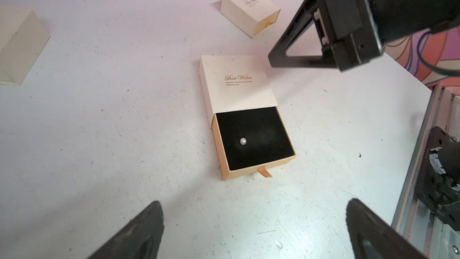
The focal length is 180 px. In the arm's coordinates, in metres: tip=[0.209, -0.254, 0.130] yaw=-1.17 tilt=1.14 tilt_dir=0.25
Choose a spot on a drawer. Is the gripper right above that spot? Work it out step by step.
Drawer: at (272, 143)
Going straight down, the gripper lands at: (215, 234)
Error right in the image: about 0.056 m
Error up in the image: about 0.088 m
Image right, in the arm's axes = (cos(yaw), sin(yaw)) = (cos(-1.17), sin(-1.17)) = (0.390, -0.921)
Image up, in the arm's axes = (-sin(yaw), cos(yaw)) = (0.921, 0.390)
Move = error right * image right + error up * image up = 0.056 * (0.390, -0.921) + 0.088 * (0.921, 0.390) = (0.103, -0.017) m
Goal = tip + move = (0.209, -0.254) + (0.103, -0.017) = (0.312, -0.271) m
Distance to move = sqrt(0.103^2 + (-0.017)^2) = 0.104 m
Lined up (within 0.02 m)? 0.104 >= 0.02, so no
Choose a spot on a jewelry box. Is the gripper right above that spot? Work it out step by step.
Jewelry box: at (238, 83)
Going straight down, the gripper lands at: (215, 234)
Error right in the image: about 0.007 m
Error up in the image: about 0.160 m
Image right, in the arm's axes = (cos(yaw), sin(yaw)) = (cos(-1.17), sin(-1.17)) = (0.390, -0.921)
Image up, in the arm's axes = (-sin(yaw), cos(yaw)) = (0.921, 0.390)
Move = error right * image right + error up * image up = 0.007 * (0.390, -0.921) + 0.160 * (0.921, 0.390) = (0.150, 0.056) m
Goal = tip + move = (0.209, -0.254) + (0.150, 0.056) = (0.359, -0.198) m
Distance to move = sqrt(0.150^2 + 0.056^2) = 0.160 m
Lined up (within 0.02 m)? 0.160 >= 0.02, so no
